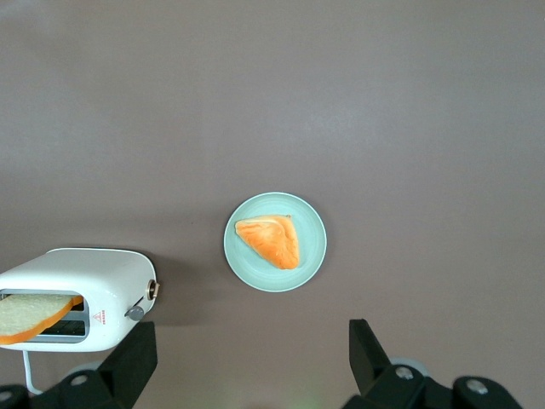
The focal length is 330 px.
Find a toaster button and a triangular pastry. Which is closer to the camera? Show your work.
Toaster button: at (134, 313), depth: about 52.8 cm
Triangular pastry: at (270, 241), depth: about 61.7 cm
Comparison: 52.8 < 61.7
Closer: toaster button
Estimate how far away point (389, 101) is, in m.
0.627
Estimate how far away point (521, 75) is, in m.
0.624
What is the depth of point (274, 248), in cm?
62.0
